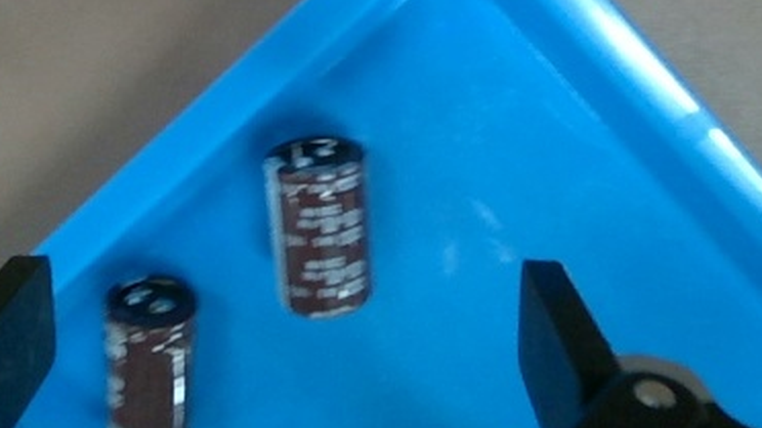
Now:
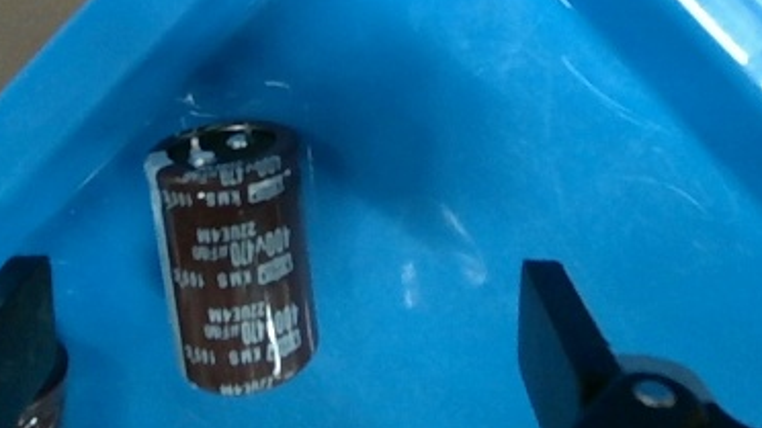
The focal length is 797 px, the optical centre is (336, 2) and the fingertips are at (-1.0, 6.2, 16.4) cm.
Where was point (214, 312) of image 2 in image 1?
[309, 263]
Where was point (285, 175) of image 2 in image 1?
[358, 175]
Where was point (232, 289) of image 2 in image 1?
[322, 248]
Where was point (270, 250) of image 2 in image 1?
[348, 223]
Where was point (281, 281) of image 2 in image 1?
[354, 243]
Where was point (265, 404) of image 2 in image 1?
[339, 325]
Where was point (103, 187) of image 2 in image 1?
[229, 179]
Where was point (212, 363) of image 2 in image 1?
[306, 296]
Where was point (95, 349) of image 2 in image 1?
[213, 291]
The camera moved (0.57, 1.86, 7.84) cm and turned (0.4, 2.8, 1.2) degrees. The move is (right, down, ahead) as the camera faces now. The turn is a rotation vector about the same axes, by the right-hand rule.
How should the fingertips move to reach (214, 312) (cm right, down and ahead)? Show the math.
Same point in image 1: (309, 263)
Lens distortion: small
Without the rotation = (309, 263) rotated by (-0.4, -2.8, -1.2) degrees = (275, 271)
Disparity in x = 275 - 214 = 61 px
Pixels from centre = 275 - 336 = -61 px
Depth = (focal length × move right - pixels from centre × move ahead) / disparity = (797 × 0.57 - (-61) × 7.84) / 61 = (454.29 - (-478.24)) / 61 = 932.53 / 61 = 15.3 cm
Right of the camera = (x - centre x) × depth / focal length = (214 - 336) × 15.3 / 797 = -2.3 cm
Down from the camera = (y - centre y) × depth / focal length = (312 - 2) × 15.3 / 797 = 6.0 cm
Offset = (right, down, depth) - fingertips = (-2.3, 6.0, 15.3) - (-1.0, 6.2, 16.4) = (-1.3, -0.2, -1.1) cm
Would closing now pinch that exact spot? yes
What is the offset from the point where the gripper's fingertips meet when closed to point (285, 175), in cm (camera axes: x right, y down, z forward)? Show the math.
Same point in image 1: (358, 175)
Lens distortion: small
Without the rotation = (358, 175) rotated by (-0.4, -2.8, -1.2) degrees = (323, 181)
Disparity in x = 323 - 285 = 38 px
Pixels from centre = 323 - 336 = -13 px
Depth = (focal length × move right - pixels from centre × move ahead) / disparity = (797 × 0.57 - (-13) × 7.84) / 38 = (454.29 - (-101.92)) / 38 = 556.21 / 38 = 14.6 cm
Right of the camera = (x - centre x) × depth / focal length = (285 - 336) × 14.6 / 797 = -0.9 cm
Down from the camera = (y - centre y) × depth / focal length = (175 - 2) × 14.6 / 797 = 3.2 cm
Offset = (right, down, depth) - fingertips = (-0.9, 3.2, 14.6) - (-1.0, 6.2, 16.4) = (0.1, -3.0, -1.8) cm
Would closing now pinch that exact spot? no
